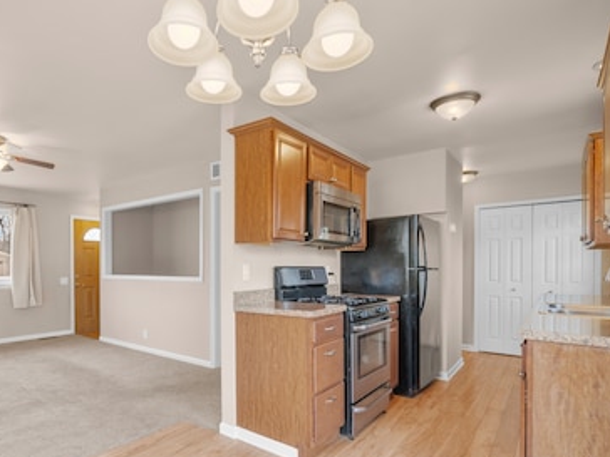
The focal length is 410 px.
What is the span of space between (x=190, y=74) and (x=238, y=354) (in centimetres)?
193

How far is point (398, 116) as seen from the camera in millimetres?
3752

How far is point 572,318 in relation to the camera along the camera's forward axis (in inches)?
95.7

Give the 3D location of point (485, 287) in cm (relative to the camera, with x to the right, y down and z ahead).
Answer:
(242, 87, 624)

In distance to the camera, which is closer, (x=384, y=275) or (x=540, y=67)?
(x=540, y=67)

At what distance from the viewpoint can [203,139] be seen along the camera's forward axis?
13.7ft

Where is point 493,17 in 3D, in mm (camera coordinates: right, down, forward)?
(910, -1047, 2449)

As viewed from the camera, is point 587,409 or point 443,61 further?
point 443,61

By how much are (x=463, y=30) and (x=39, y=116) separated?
124 inches

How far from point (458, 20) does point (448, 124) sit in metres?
1.65

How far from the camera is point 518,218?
6.14 metres

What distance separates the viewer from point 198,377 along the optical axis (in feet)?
14.1

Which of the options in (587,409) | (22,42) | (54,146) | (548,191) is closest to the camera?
(587,409)

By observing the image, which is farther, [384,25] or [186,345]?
[186,345]

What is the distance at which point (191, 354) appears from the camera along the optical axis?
16.4 ft

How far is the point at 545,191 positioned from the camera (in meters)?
5.98

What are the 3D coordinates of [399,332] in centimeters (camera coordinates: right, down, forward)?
(85, 100, 399)

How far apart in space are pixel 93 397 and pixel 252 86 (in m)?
3.05

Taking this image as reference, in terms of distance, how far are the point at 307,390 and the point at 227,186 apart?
152 centimetres

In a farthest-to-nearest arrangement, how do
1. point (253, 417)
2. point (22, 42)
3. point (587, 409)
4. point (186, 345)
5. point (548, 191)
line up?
point (548, 191)
point (186, 345)
point (253, 417)
point (22, 42)
point (587, 409)

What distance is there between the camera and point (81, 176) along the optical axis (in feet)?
17.5

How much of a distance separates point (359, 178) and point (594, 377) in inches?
101

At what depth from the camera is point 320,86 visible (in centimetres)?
307
